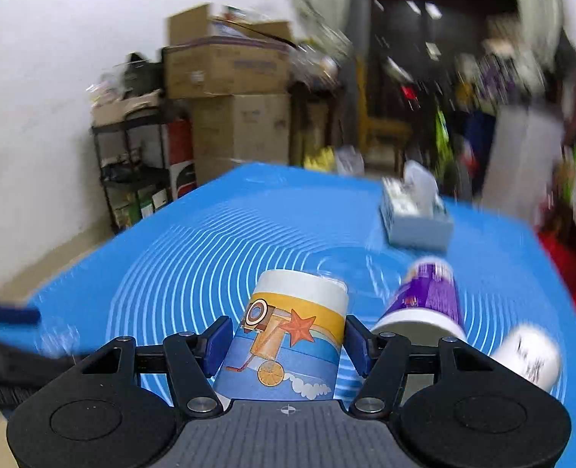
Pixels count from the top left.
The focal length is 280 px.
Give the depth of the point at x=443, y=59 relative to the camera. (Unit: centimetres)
222.1 cm
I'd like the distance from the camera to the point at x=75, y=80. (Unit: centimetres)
82.5 cm
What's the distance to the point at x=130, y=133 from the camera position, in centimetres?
110.2 cm
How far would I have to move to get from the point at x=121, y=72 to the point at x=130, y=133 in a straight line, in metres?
0.302 m
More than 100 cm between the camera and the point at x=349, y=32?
yes
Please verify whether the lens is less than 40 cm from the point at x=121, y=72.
no
